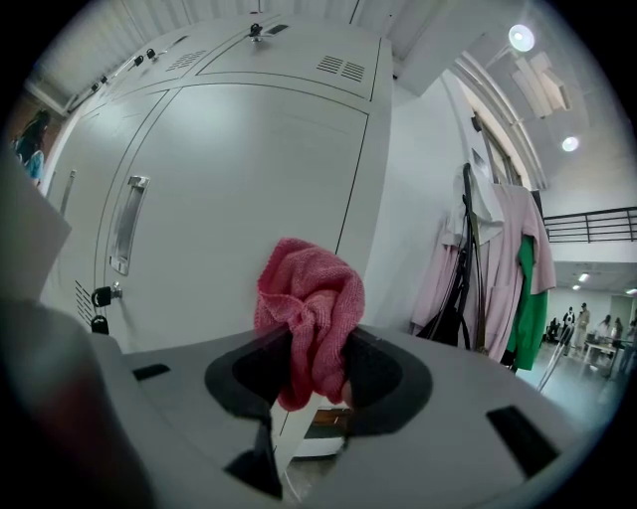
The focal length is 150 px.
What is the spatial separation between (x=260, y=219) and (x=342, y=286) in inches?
3.27

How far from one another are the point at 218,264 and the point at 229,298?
0.096 ft

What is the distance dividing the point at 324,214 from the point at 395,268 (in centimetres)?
60.4

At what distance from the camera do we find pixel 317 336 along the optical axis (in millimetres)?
84

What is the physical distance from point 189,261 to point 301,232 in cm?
10.0

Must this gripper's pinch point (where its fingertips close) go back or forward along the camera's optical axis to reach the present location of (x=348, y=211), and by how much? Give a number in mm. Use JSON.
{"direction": "forward", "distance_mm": 22}

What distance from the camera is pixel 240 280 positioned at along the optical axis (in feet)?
0.370

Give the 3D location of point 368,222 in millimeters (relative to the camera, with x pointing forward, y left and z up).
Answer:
(132, -46, 27)

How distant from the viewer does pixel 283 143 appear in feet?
0.391

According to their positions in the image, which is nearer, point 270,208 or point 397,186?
point 270,208

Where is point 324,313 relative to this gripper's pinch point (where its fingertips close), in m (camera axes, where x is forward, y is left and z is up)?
(-0.020, -0.011, 0.016)

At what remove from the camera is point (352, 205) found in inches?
5.09

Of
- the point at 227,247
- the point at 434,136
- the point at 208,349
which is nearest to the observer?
the point at 208,349

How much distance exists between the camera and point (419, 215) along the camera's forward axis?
649 mm

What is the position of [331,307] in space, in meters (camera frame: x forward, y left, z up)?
(0.091, -0.008, -0.035)

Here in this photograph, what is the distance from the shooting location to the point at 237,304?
11.2 cm

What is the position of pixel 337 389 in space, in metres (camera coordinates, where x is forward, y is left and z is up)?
(0.078, -0.013, -0.090)

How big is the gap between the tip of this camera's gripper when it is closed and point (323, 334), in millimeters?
26

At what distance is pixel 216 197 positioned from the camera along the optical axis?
0.359ft

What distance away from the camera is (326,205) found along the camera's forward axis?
0.125 meters

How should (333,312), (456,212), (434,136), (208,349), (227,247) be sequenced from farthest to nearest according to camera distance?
(434,136) > (456,212) > (227,247) > (333,312) > (208,349)

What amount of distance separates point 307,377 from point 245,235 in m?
0.115

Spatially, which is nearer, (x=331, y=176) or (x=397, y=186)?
(x=331, y=176)

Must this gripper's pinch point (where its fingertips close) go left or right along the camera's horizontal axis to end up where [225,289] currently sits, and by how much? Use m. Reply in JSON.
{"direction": "left", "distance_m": 0.070}

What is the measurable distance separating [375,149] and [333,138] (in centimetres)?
4.6

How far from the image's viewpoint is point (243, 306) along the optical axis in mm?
113

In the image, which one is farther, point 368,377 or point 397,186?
point 397,186
